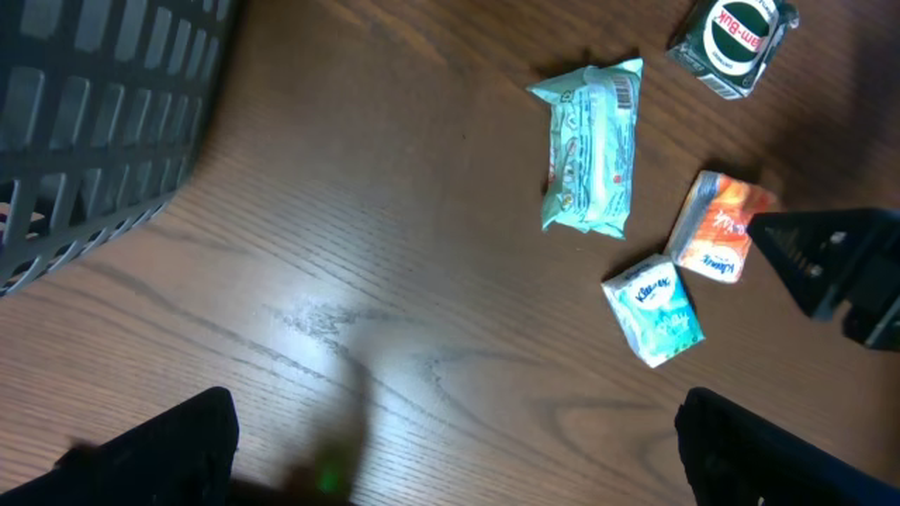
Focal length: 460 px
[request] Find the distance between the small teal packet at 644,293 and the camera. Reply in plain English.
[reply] 34.0 centimeters, roughly.
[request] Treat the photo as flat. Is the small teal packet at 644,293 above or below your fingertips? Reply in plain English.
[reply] In the photo, the small teal packet at 644,293 is above the fingertips.
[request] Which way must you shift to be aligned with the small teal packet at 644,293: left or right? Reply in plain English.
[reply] Easy: right.
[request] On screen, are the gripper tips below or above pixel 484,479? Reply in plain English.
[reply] In the image, the gripper tips are above pixel 484,479.
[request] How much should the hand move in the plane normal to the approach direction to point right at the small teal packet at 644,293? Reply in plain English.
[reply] It's 14.2 centimeters right and 10.3 centimeters down.
